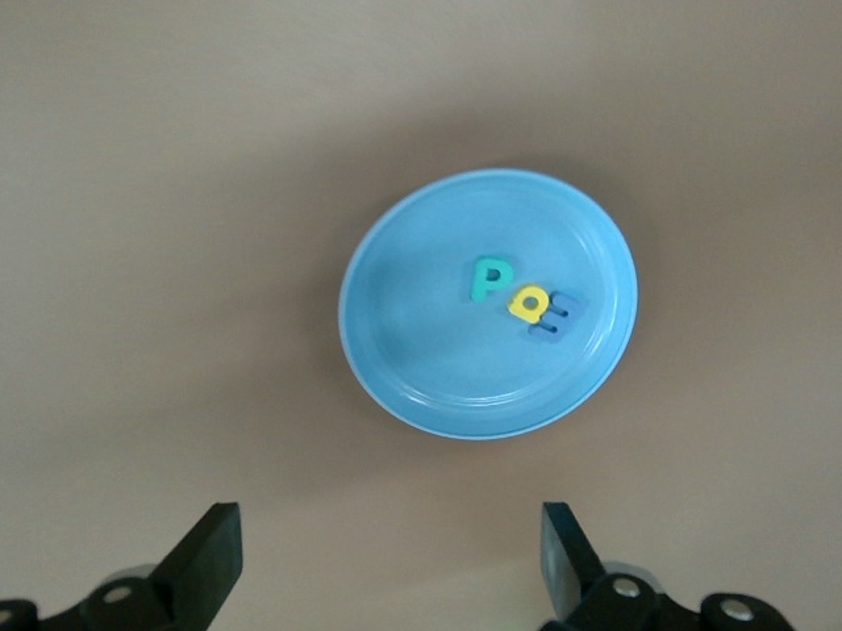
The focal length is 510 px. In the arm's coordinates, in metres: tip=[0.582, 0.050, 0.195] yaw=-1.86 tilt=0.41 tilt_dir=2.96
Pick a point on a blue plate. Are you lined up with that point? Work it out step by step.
Blue plate: pixel (396, 291)
Where the gripper would land: (394, 273)
Offset right in the picture ~ 0.001 m
Offset up in the picture ~ -0.013 m
Picture right, in the arm's axes = (cos(yaw), sin(yaw)) = (cos(-1.86), sin(-1.86)) = (-0.285, -0.958)
Picture up, in the arm's axes = (-sin(yaw), cos(yaw)) = (0.958, -0.285)
Move = offset right * picture right + offset up * picture up = 0.001 * (-0.285, -0.958) + (-0.013) * (0.958, -0.285) = (-0.013, 0.003) m
New position = tip + move = (0.582, 0.050) + (-0.013, 0.003) = (0.569, 0.053) m
Distance to move = sqrt((-0.013)**2 + 0.003**2) = 0.013 m
Lined up (within 0.02 m)? 0.013 < 0.02, so yes
